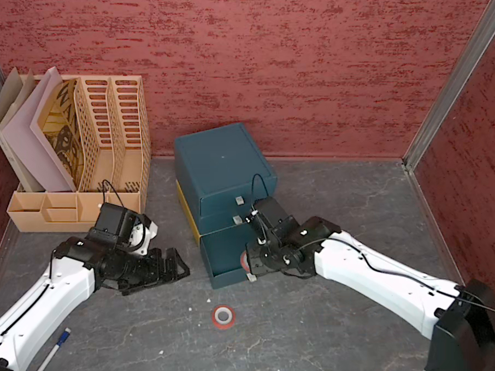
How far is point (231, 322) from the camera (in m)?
0.904
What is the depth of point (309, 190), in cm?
116.1
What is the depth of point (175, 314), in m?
0.917
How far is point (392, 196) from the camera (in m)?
1.161
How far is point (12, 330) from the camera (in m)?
0.461
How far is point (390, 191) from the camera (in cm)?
117.0
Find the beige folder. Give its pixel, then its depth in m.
(25, 183), 1.010 m
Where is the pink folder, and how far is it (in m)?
(41, 173), 1.007 m
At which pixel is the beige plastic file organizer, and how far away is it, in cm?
(107, 165), 119.5 cm
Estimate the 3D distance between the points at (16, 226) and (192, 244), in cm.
46.3
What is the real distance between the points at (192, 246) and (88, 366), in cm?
36.9
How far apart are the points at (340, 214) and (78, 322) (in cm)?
74.0
